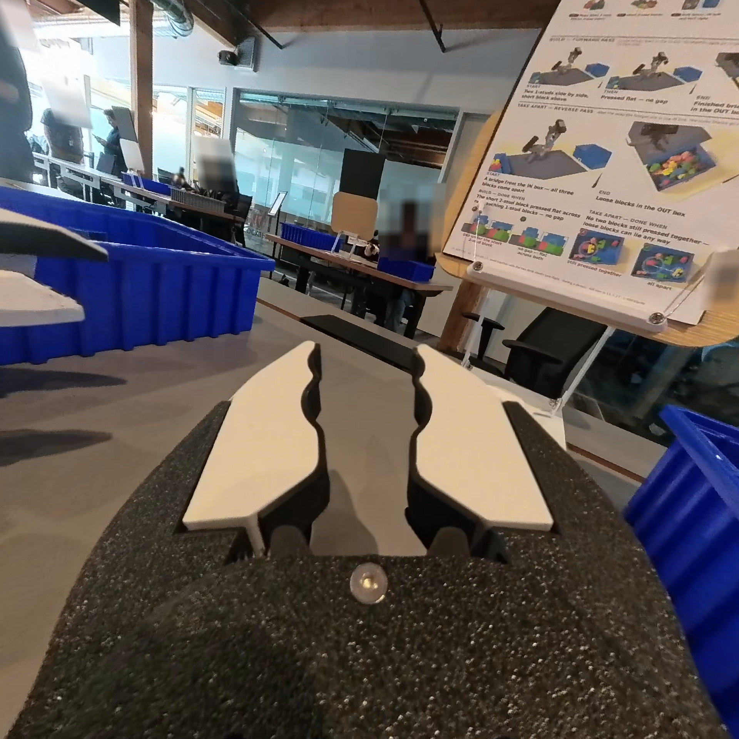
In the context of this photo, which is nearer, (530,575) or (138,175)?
(530,575)

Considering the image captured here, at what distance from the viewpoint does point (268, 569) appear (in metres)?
0.05

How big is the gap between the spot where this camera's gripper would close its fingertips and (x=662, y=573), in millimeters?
236

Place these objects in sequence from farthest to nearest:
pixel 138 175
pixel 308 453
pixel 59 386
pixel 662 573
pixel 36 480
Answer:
pixel 138 175 > pixel 59 386 > pixel 662 573 > pixel 36 480 > pixel 308 453

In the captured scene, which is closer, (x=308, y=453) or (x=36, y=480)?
(x=308, y=453)

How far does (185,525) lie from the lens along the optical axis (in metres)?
0.06

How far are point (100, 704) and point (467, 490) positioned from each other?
63 millimetres

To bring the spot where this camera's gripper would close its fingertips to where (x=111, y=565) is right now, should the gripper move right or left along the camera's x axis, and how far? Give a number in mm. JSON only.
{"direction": "left", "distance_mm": 44}

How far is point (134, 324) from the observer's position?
0.999 feet

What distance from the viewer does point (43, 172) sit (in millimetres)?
3887

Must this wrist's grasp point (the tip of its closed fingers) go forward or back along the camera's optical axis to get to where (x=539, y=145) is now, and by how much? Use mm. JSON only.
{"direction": "forward", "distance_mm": 239}

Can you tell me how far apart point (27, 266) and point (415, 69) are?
4720 millimetres

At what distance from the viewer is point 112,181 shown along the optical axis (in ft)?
9.69

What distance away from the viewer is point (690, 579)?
0.17 meters

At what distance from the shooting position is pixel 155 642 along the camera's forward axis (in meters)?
0.04

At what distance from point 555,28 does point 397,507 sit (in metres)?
0.60

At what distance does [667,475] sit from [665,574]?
8.7 cm

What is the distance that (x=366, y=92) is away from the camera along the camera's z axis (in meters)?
3.78

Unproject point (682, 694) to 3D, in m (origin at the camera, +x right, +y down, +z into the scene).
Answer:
(0.041, 0.043, 0.041)

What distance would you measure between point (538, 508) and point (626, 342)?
452.2cm

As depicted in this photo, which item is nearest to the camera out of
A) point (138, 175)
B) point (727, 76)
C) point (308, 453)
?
point (308, 453)

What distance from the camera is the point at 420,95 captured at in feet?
11.48

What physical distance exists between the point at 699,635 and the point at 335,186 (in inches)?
198.98

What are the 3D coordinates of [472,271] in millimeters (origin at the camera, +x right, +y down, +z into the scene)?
(130, -124, 392)

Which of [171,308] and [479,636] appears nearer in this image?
[479,636]

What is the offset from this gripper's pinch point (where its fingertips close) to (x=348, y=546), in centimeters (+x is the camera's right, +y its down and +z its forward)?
(-1.1, 11.2, 3.7)

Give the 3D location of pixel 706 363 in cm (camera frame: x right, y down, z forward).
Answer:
(290.2, -4.8, 266.7)
